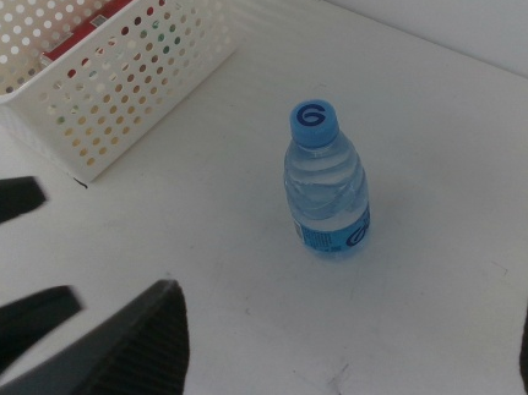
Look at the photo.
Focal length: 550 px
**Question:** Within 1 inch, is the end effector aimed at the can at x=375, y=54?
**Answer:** Not found

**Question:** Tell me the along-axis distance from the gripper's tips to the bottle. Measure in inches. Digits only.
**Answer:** 10.2

